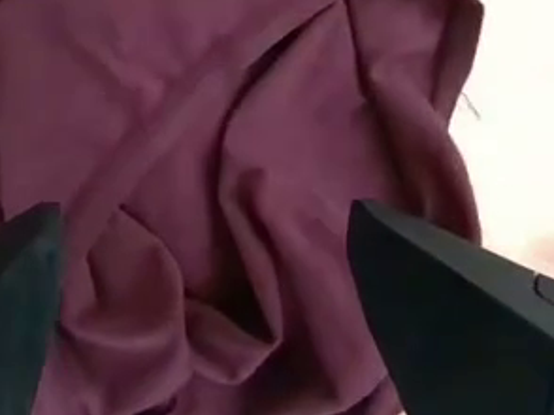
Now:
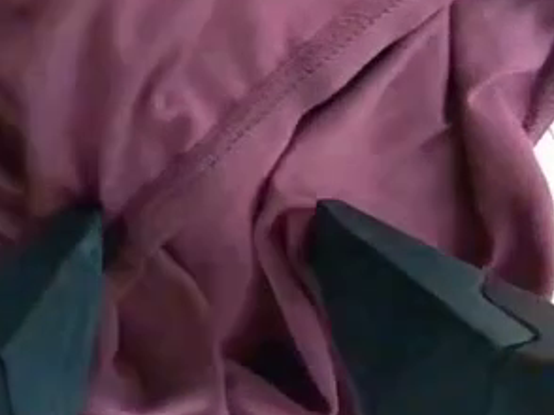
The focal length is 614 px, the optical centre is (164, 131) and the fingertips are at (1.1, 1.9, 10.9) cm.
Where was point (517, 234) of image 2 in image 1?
[439, 185]
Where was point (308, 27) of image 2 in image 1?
[225, 26]
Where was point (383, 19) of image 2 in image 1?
[284, 15]
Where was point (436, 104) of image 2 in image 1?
[351, 81]
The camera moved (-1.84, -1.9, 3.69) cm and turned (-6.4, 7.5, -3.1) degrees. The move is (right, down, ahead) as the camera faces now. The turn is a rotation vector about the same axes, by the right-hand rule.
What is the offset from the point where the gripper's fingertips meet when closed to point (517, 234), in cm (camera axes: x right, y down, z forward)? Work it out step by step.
Same point in image 1: (439, 185)
Lens distortion: small
Corrected for the turn = (439, 185) rotated by (6.4, -7.5, 3.1) degrees = (345, 127)
Disparity in x = 345 - 517 = -172 px
Pixels from centre = 345 - 164 = 181 px
Depth = (focal length · move right - pixels from centre · move ahead) / disparity = (614 · (-1.84) - 181 · 3.69) / (-172) = (-1129.76 - 667.89) / (-172) = -1797.65 / (-172) = 10.5 cm
Right of the camera = (x - centre x) · depth / focal length = (517 - 164) · 10.5 / 614 = 6.0 cm
Down from the camera = (y - centre y) · depth / focal length = (234 - 131) · 10.5 / 614 = 1.8 cm
Offset = (right, down, depth) - fingertips = (6.0, 1.8, 10.5) - (1.1, 1.9, 10.9) = (4.9, -0.1, -0.4) cm
Would closing now pinch that exact spot? no
